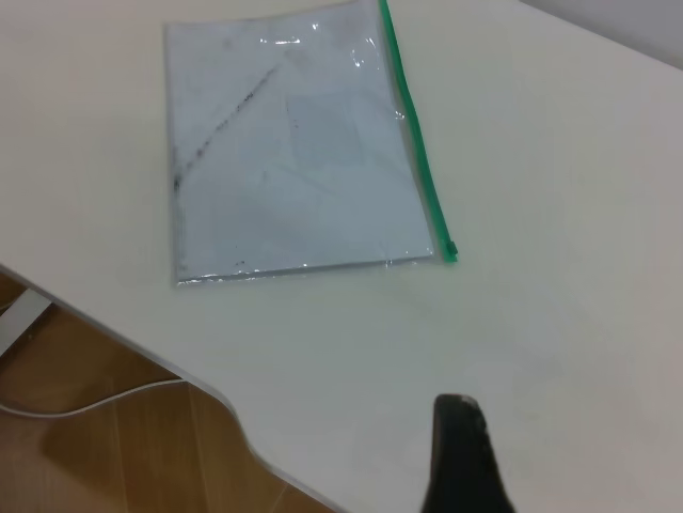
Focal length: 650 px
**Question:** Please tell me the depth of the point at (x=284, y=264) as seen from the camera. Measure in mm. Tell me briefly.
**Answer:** The estimated depth of the point at (x=284, y=264) from the camera is 536 mm.

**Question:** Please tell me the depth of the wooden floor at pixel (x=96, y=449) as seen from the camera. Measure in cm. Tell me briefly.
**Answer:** The wooden floor at pixel (x=96, y=449) sits 109.5 cm from the camera.

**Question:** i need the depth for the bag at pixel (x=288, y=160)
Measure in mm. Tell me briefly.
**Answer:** Seen from the camera, the bag at pixel (x=288, y=160) lies at a depth of 595 mm.

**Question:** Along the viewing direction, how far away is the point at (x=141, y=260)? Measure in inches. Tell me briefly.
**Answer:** The distance from the camera to the point at (x=141, y=260) is 20.7 in.

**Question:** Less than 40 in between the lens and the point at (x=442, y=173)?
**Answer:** Yes

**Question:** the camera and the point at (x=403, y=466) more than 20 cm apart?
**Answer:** Yes

